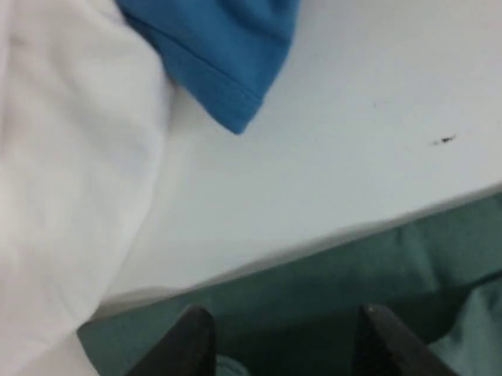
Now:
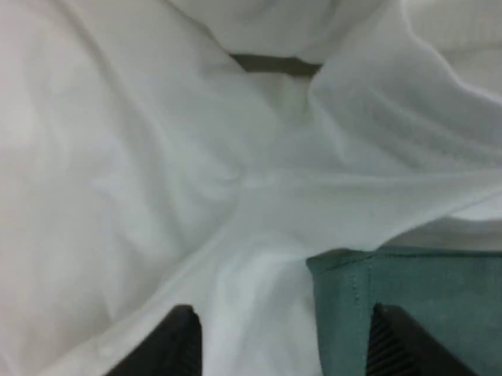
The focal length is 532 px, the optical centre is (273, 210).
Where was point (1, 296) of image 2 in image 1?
out of view
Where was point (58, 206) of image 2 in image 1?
out of view
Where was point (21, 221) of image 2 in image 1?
out of view
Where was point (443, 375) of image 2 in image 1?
on the gripper
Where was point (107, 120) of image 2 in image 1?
out of view
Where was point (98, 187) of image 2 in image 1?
out of view
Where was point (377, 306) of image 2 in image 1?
on the gripper
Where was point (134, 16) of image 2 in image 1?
out of view
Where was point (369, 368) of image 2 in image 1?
on the gripper
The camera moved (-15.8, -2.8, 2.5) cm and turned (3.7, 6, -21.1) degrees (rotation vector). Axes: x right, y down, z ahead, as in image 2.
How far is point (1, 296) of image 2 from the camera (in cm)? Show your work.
In image 1: out of view, so can't triangulate
Estimated depth ≈ 21.9 cm
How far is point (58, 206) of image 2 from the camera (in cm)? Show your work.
In image 1: out of view, so can't triangulate
Estimated depth ≈ 20.7 cm
